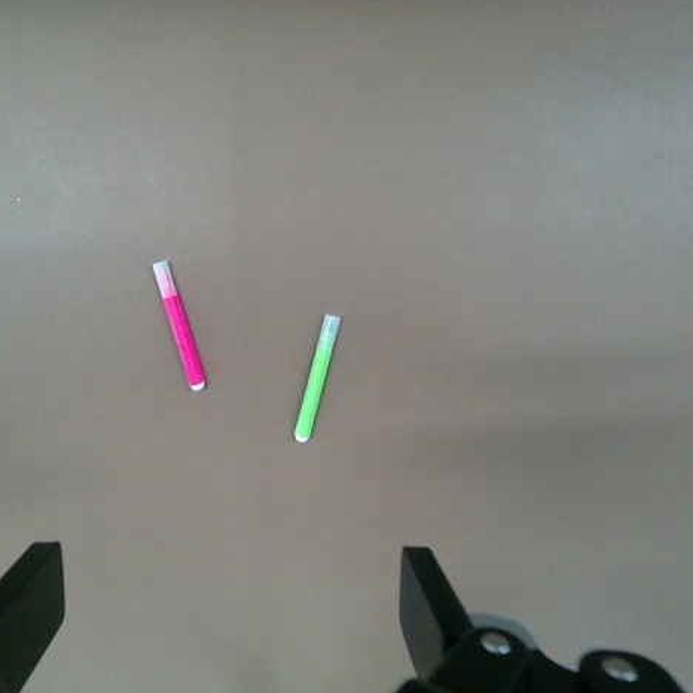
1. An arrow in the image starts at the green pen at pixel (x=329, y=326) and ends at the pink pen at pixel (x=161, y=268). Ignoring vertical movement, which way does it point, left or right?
left
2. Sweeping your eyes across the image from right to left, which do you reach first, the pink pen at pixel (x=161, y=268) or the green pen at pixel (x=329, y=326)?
the green pen
